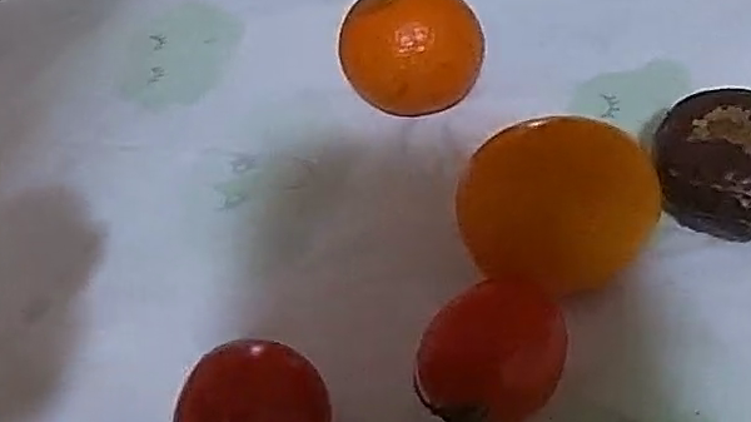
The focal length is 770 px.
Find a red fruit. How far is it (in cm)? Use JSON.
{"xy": [250, 421], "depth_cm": 12.6}
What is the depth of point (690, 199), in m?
0.15
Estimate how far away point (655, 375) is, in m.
0.14
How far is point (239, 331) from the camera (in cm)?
16.9
